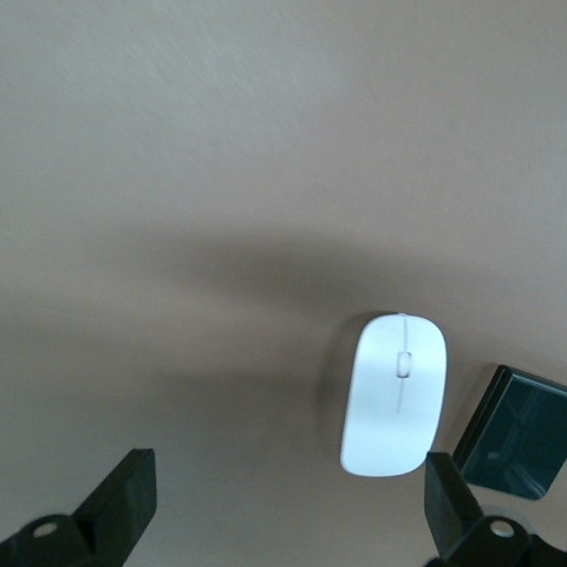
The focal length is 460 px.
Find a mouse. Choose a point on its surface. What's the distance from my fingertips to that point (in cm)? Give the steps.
Where the fingertips would meet: pixel (291, 461), depth ≈ 16.4 cm
Mouse: pixel (396, 392), depth ≈ 26.6 cm
Ahead = object depth - fingertip depth = 26.6 - 16.4 = 10.2 cm
Right of the fingertips ≈ 5.4 cm
Down from the fingertips ≈ -0.2 cm
Total distance = √(ahead² + right² + down²) = √(10.2² + 5.4² + (-0.2)²) = 11.5 cm
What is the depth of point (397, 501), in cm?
32.3
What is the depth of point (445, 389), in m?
0.302
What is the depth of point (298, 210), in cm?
25.9
